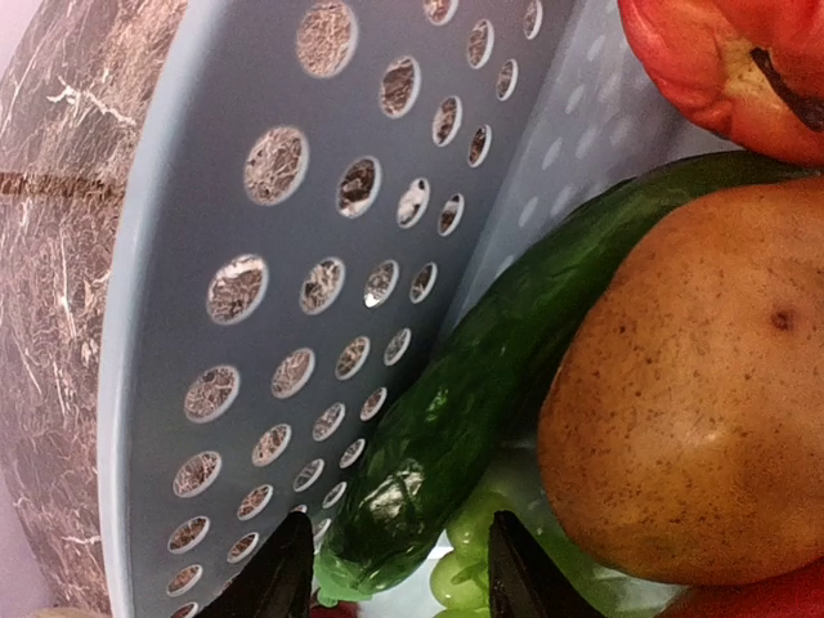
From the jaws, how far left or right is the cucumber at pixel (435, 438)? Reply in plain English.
0.7 cm to the right, approximately.
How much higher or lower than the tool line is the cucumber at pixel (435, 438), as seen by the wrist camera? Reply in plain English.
I'd say 2.5 cm up.
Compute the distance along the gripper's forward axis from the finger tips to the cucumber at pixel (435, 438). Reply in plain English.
Close to 0.6 cm.
